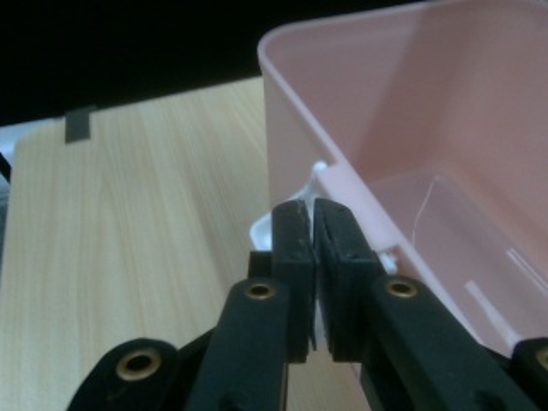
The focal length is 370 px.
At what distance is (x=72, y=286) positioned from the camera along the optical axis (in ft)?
0.747

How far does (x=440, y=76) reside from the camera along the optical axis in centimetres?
22.8

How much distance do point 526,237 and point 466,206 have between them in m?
0.041

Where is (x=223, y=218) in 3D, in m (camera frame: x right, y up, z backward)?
(-0.035, -0.009, -0.261)

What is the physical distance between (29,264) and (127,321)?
8.2 cm

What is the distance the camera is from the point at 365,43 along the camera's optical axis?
0.624 feet

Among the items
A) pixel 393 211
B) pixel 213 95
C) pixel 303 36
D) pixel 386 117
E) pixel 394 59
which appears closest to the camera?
pixel 303 36

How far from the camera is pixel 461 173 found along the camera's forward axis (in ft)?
0.904

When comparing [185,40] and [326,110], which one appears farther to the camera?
[185,40]

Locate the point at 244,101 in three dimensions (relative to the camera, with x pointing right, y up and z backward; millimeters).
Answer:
(-28, 97, -349)

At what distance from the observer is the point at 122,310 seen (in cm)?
21.7

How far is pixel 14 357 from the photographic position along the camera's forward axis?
200 mm

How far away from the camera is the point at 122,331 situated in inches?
8.24

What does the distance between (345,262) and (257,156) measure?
237 millimetres

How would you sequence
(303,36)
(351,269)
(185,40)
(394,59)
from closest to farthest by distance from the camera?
(351,269) < (303,36) < (394,59) < (185,40)

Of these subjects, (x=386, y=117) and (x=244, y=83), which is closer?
(x=386, y=117)

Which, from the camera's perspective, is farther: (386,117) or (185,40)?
(185,40)

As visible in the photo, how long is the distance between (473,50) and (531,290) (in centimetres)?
14.8

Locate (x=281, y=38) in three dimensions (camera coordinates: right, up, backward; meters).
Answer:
(0.003, 0.076, -0.168)

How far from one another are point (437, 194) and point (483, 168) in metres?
0.035

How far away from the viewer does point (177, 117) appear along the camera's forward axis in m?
0.334

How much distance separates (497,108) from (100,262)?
0.270 metres

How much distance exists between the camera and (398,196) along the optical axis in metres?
0.272
